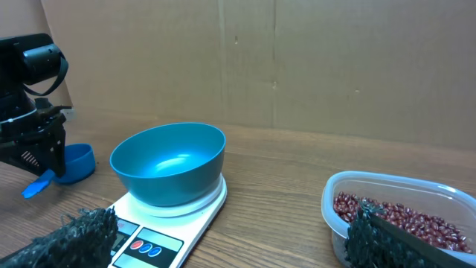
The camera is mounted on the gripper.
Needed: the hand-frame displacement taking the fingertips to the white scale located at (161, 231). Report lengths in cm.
9.8cm left, 17.4cm down and 15.7cm forward to reach the white scale.
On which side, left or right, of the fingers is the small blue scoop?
I'm going with left.
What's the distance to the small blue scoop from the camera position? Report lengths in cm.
The small blue scoop sits about 43.7cm away.
